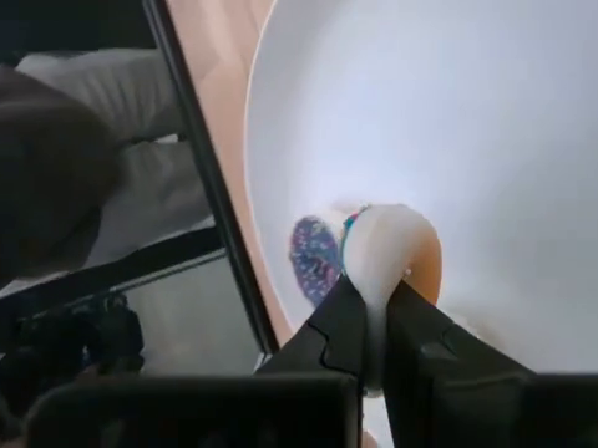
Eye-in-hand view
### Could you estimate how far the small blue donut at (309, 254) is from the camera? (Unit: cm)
Maybe 17.4 cm.

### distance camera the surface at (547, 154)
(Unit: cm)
Somewhere near 9.3 cm.

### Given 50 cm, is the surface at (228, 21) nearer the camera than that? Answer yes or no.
yes

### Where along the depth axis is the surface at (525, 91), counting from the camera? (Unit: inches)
Maybe 3.7 in.

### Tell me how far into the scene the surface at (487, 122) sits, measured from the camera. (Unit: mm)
The surface at (487, 122) sits about 104 mm away.

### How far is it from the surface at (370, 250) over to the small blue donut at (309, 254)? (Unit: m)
My estimate is 0.085 m.

